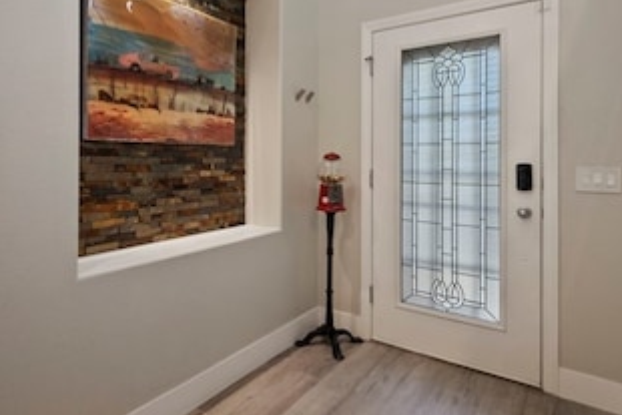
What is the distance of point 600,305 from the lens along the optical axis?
252cm

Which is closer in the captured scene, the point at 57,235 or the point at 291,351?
the point at 57,235

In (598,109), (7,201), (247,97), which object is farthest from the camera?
(247,97)

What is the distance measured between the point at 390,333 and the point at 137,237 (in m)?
1.81

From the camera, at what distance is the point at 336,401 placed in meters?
2.41

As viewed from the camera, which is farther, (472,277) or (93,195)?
(472,277)

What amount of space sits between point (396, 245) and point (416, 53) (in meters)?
1.27

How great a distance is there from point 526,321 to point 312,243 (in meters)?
1.38

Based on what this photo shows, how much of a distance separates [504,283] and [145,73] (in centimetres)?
234

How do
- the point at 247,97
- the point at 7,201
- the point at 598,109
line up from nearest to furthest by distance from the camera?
the point at 7,201, the point at 598,109, the point at 247,97

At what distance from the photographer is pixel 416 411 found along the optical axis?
2364mm

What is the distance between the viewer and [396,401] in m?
2.44

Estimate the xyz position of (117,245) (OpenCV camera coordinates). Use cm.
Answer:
(-102, 19, 213)

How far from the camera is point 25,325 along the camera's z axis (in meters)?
1.46

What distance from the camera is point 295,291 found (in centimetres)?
307

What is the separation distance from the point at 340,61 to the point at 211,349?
2.12 meters

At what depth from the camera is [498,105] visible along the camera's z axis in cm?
263

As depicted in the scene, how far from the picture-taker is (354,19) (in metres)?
3.02

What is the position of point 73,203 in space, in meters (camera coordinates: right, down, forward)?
(-0.96, -0.02, 1.59)

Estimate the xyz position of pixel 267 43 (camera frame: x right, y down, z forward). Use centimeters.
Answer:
(-32, -113, 280)

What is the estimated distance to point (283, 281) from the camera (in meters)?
2.93

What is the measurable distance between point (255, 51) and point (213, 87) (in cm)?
48

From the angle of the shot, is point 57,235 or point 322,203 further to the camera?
point 322,203
